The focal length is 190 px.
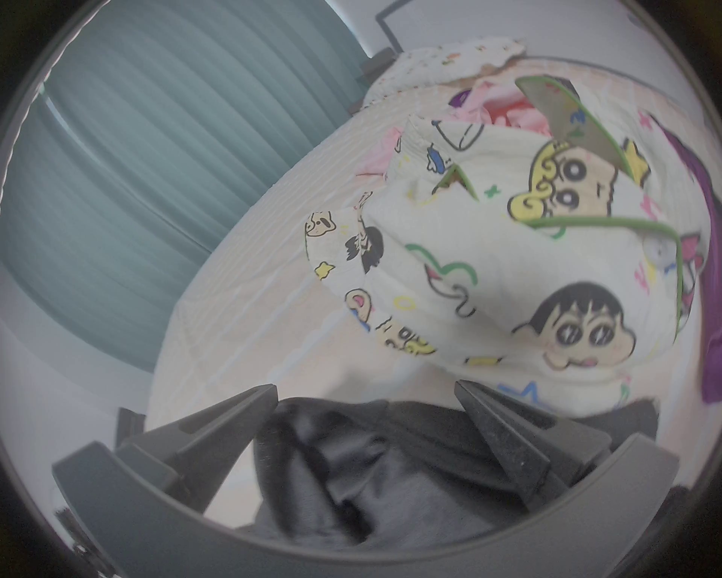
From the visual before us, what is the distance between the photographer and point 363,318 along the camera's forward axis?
0.470 ft

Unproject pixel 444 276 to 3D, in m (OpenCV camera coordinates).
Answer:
(0.032, -0.005, 0.071)

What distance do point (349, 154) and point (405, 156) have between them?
1.261 feet

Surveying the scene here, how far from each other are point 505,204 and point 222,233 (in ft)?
4.889

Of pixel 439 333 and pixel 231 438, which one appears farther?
pixel 439 333

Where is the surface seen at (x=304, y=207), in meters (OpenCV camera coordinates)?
(-0.114, -0.168, 0.372)

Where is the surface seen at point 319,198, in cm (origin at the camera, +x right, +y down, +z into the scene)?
(-8.0, -17.6, 35.3)

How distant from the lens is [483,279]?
0.061 metres

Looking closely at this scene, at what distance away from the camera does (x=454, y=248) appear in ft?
0.218

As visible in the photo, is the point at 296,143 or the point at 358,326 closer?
the point at 358,326

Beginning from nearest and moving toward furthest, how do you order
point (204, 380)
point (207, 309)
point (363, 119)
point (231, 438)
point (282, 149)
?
point (231, 438) → point (204, 380) → point (207, 309) → point (363, 119) → point (282, 149)

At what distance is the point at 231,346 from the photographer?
0.255 m

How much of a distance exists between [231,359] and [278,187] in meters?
0.695

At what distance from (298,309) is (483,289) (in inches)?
7.44

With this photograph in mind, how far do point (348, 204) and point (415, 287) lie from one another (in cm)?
22.2

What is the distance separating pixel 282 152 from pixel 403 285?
135.5 cm

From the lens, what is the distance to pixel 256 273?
33.3 centimetres

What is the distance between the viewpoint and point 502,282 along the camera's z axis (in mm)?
57

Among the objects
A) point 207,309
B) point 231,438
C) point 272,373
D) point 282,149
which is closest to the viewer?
point 231,438

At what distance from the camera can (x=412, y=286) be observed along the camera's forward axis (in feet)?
0.313

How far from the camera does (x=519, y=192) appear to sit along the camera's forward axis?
0.201 feet

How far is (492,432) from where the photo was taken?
0.056 m

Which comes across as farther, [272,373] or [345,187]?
[345,187]
